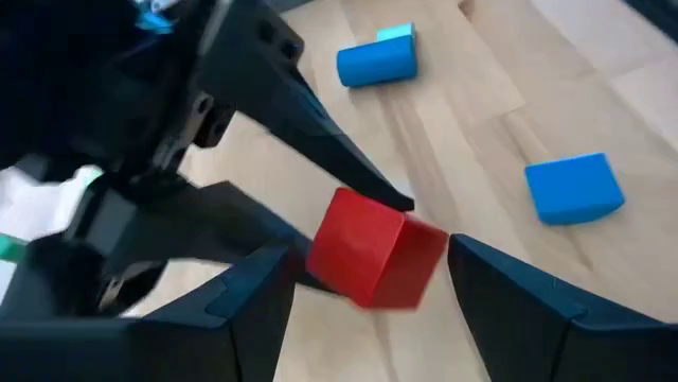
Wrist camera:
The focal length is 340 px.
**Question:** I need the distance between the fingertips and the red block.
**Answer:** Approx. 1.6 centimeters

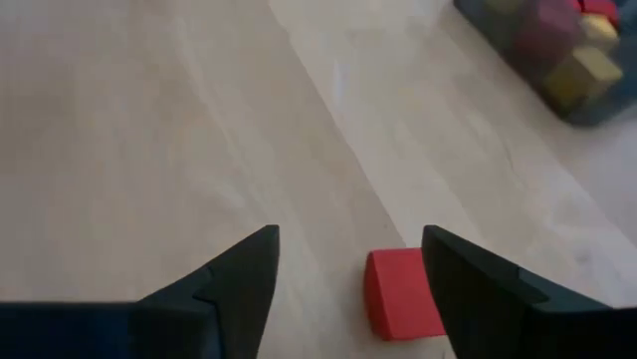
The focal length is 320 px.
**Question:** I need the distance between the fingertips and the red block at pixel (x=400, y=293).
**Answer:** Approx. 5.1 centimeters

